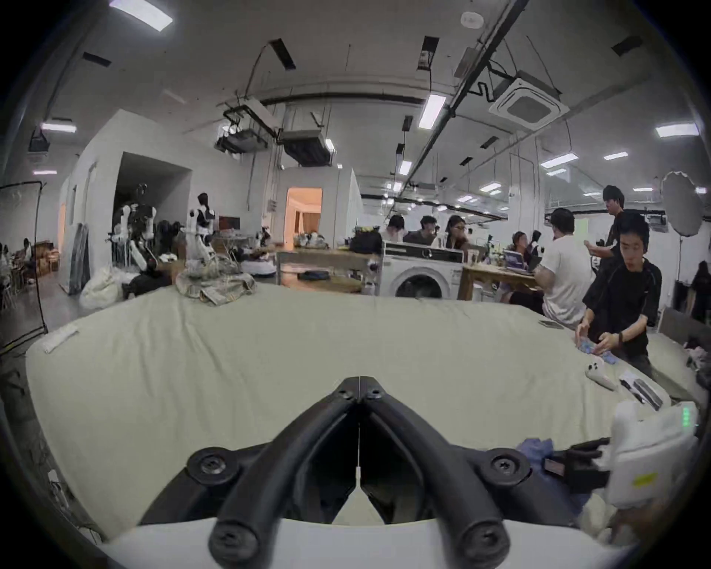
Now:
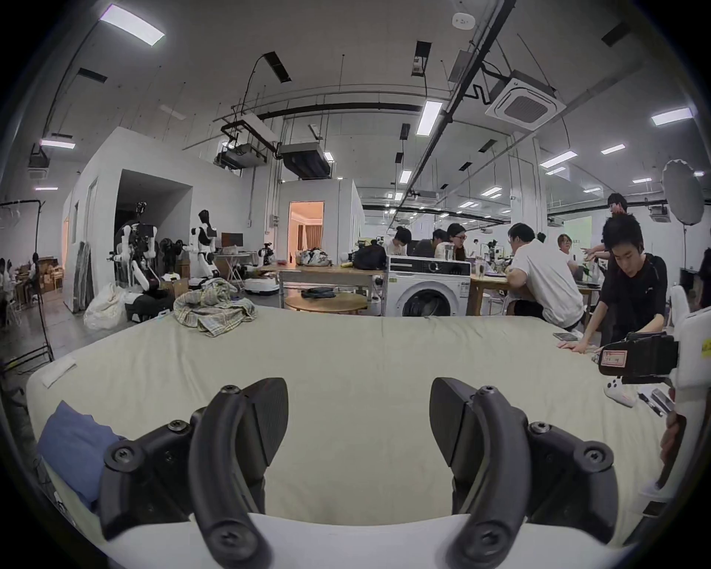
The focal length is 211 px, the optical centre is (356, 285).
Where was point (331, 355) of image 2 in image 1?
[328, 324]
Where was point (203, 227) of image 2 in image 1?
[202, 209]
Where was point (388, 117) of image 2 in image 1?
[391, 108]
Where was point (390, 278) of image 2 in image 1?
[385, 261]
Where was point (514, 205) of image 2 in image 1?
[513, 202]
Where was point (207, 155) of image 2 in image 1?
[208, 139]
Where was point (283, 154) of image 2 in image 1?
[284, 140]
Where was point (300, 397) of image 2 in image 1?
[299, 356]
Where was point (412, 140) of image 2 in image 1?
[414, 132]
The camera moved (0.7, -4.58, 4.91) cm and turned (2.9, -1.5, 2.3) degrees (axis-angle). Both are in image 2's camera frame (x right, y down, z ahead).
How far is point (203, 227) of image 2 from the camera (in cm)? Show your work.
Match in image 1: (202, 209)
Lens distortion: too large to triangulate
Depth ≈ 289.9 cm
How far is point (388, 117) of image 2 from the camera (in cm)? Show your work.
Match in image 1: (391, 108)
Lens distortion: too large to triangulate
Depth ≈ 512.8 cm
